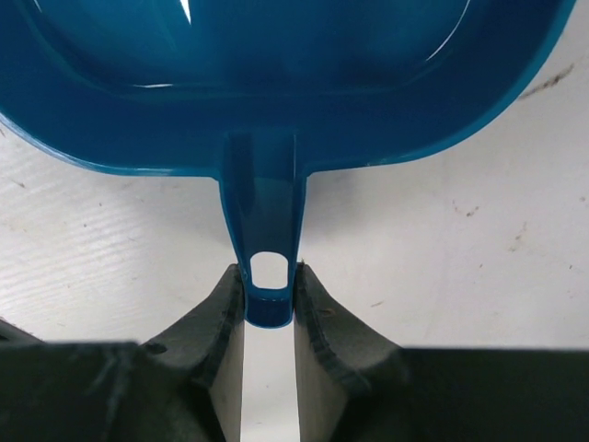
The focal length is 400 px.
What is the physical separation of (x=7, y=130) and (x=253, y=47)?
7.3cm

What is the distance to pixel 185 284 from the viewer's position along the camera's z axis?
175 mm

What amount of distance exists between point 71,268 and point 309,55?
0.411ft

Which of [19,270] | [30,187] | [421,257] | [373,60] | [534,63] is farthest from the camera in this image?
[421,257]

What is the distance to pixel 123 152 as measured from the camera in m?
0.089

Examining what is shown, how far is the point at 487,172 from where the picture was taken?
14.8 centimetres

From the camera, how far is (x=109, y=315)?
0.610ft

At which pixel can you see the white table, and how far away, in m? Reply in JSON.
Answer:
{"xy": [32, 231], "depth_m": 0.137}

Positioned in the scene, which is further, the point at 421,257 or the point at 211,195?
the point at 421,257

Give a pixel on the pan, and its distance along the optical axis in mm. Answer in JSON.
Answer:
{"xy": [252, 83], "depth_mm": 102}

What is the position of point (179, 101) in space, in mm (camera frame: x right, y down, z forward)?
(-30, -30, 100)

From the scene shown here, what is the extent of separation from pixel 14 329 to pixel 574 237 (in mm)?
273

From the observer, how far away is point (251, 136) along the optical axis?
0.094 meters

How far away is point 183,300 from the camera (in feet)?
0.605

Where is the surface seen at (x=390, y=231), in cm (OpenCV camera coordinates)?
(3.9, 0.4, 16.7)

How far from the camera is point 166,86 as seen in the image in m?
0.100

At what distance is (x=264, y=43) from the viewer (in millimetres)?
95

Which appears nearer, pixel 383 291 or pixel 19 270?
pixel 19 270

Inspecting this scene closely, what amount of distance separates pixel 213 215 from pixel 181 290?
0.174 feet
